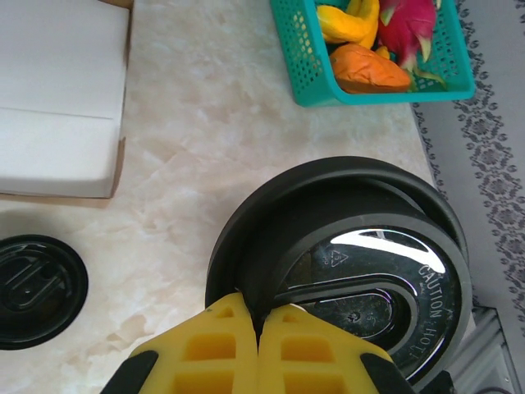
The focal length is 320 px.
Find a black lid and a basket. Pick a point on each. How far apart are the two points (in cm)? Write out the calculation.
Black lid: pixel (43, 272), depth ≈ 28.1 cm
Basket: pixel (316, 88), depth ≈ 41.9 cm
Offset across the image ≈ 33.8 cm
Depth offset = 41.9 − 28.1 = 13.8 cm
Straight-line distance = √(offset across the image² + depth offset²) = √(33.8² + 13.8²) = 36.5 cm
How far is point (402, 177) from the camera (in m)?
0.093
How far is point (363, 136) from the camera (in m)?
0.546
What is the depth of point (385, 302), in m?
0.097
